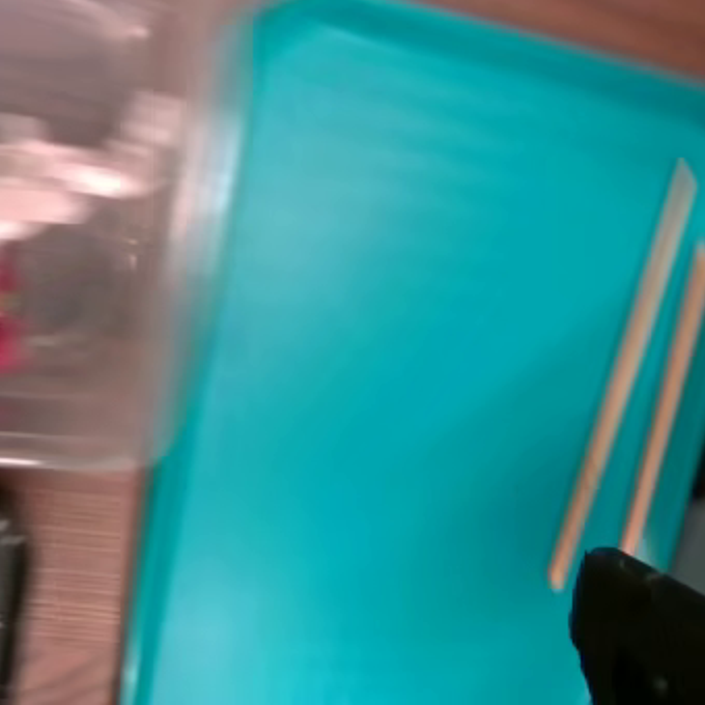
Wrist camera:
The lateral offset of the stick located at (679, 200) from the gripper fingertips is 22.9 centimeters right.
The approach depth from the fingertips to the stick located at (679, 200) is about 28.6 centimeters.
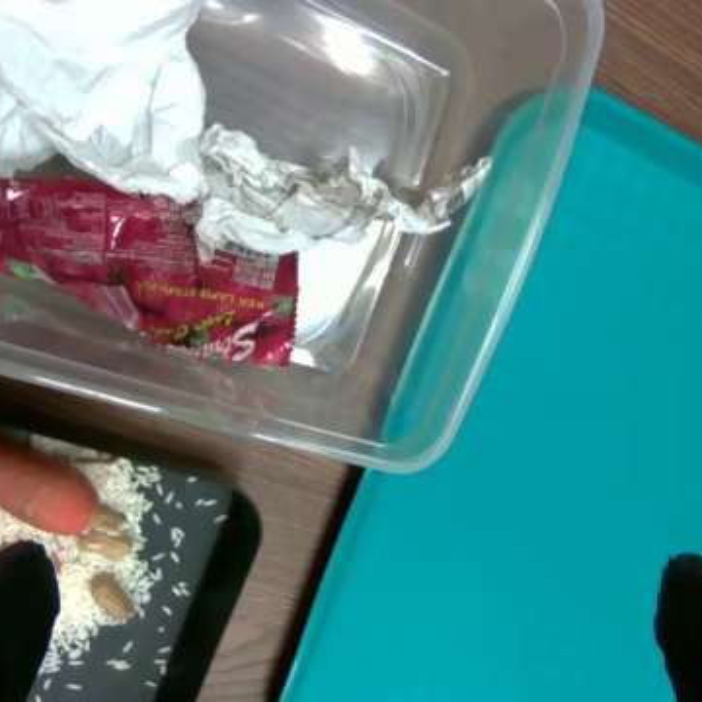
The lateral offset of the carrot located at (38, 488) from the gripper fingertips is 13.6 centimeters left.
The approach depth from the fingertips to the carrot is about 14.4 centimeters.
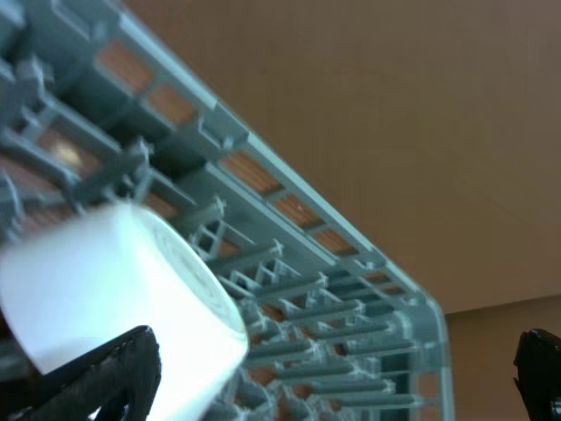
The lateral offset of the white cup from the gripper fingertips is 9.4 centimeters left.
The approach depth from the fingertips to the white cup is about 5.4 centimeters.
